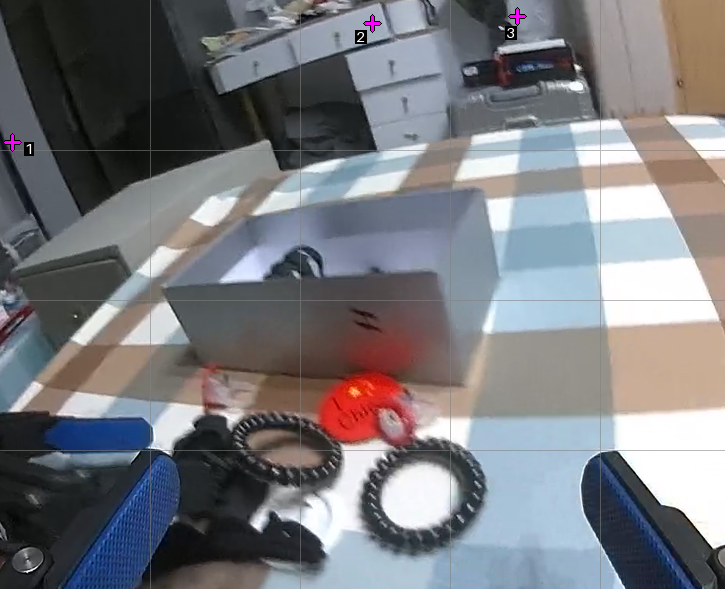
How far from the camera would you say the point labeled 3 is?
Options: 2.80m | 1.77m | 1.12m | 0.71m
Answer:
1.77m
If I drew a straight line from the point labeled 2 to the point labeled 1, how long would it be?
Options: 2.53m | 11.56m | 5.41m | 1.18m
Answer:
2.53m
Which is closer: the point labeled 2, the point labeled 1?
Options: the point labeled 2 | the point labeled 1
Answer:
the point labeled 2
